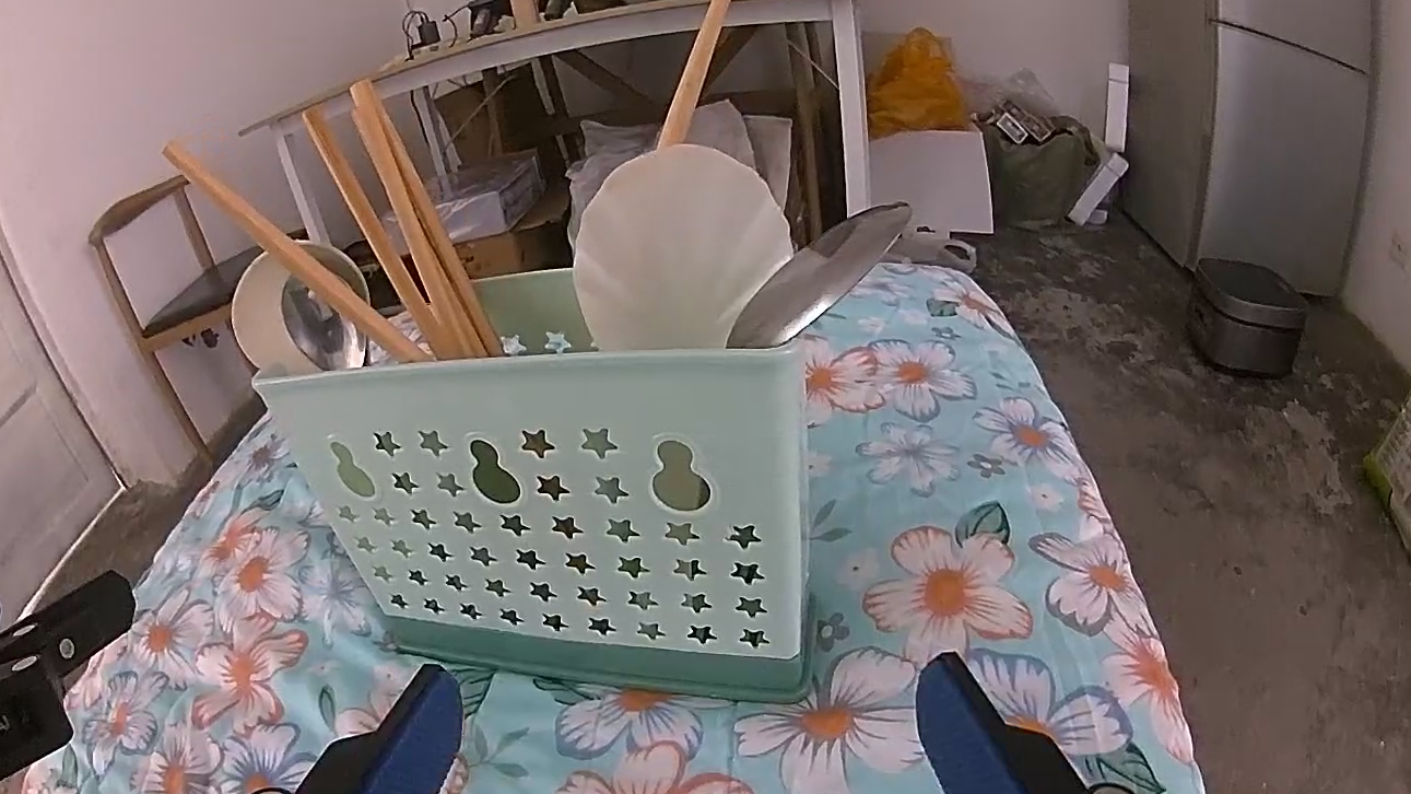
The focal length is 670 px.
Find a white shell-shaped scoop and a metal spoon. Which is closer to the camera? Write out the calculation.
White shell-shaped scoop: at (682, 234), depth ≈ 18.1 cm
Metal spoon: at (822, 273), depth ≈ 15.2 cm
Depths: 15.2 < 18.1
Answer: metal spoon
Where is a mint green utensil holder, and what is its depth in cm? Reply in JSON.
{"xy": [567, 510], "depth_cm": 19.5}
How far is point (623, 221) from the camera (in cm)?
18.0
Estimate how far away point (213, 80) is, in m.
1.243
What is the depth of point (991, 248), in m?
1.591
